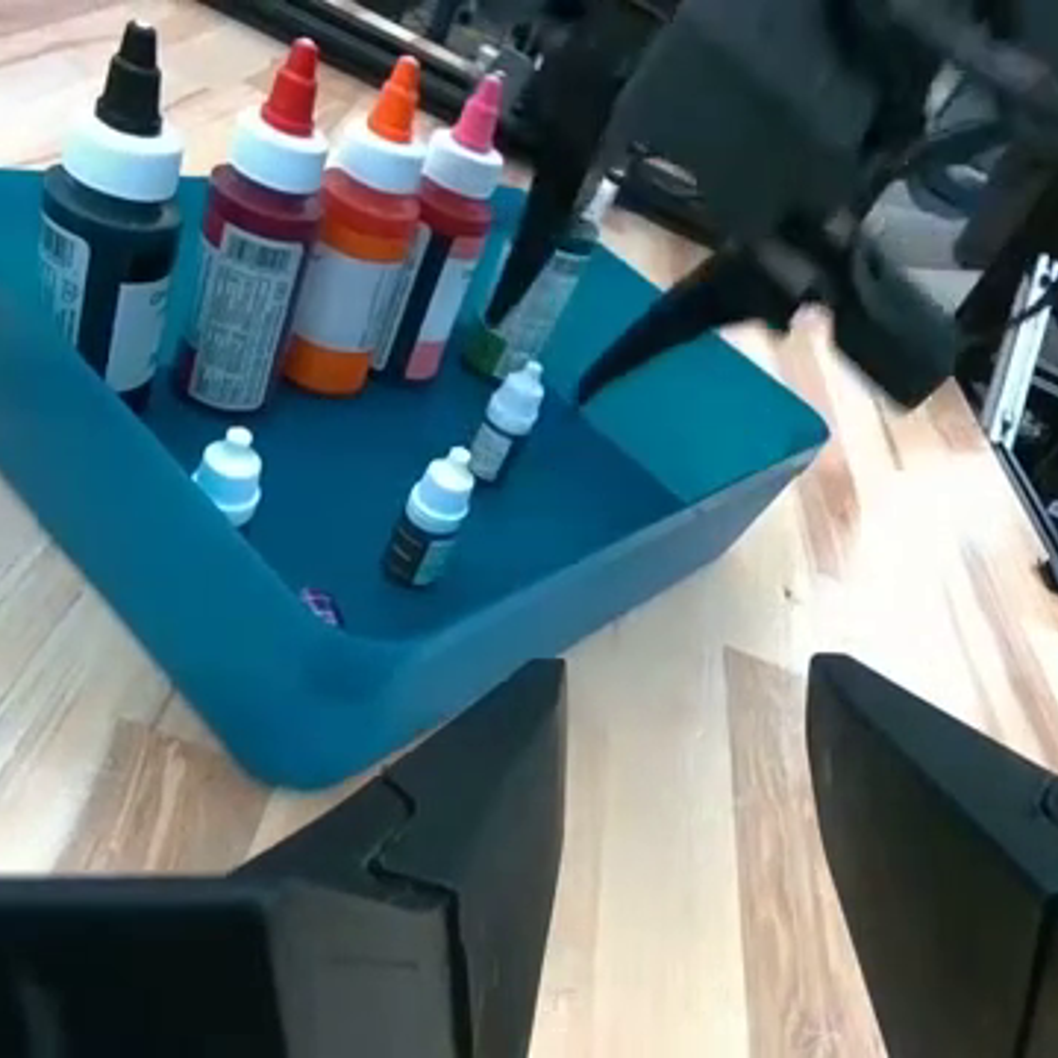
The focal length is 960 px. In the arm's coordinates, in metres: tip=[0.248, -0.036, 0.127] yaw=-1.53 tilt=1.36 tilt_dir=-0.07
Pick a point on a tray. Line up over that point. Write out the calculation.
Tray: at (645, 480)
Where the gripper would land: below the image
Error right in the image ≈ 0.066 m
Error up in the image ≈ 0.288 m
Image right, in the arm's axes = (cos(yaw), sin(yaw)) = (cos(-1.53), sin(-1.53)) = (0.041, -0.999)
Image up, in the arm's axes = (-sin(yaw), cos(yaw)) = (0.999, 0.041)
Move = error right × image right + error up × image up = 0.066 × (0.041, -0.999) + 0.288 × (0.999, 0.041) = (0.290, -0.054) m
Goal = tip + move = (0.248, -0.036) + (0.290, -0.054) = (0.538, -0.090) m
Length of the move = √(0.290² + (-0.054)²) = 0.295 m
Lined up before the move (within 0.02 m)? 0.295 ≥ 0.02, so no
